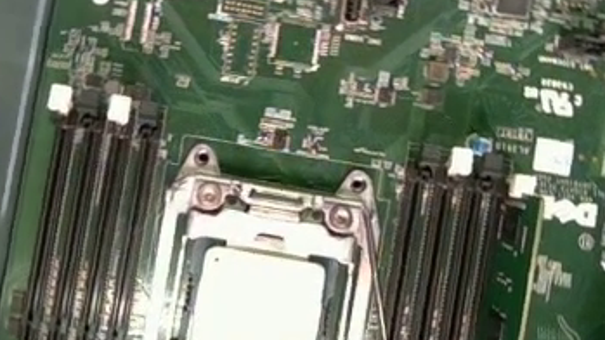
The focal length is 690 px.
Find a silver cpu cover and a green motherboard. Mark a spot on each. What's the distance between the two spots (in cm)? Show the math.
Silver cpu cover: at (264, 271), depth ~ 23.4 cm
Green motherboard: at (517, 111), depth ~ 24.2 cm
Offset across the image ~ 10.5 cm
Depth offset = 24.2 - 23.4 = 0.8 cm
Straight-line distance = sqrt(offset across the image**2 + depth offset**2) = sqrt(10.5**2 + 0.8**2) = 10.5 cm
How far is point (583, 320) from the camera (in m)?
0.238
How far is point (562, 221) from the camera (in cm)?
24.0
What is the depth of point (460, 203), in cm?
23.8
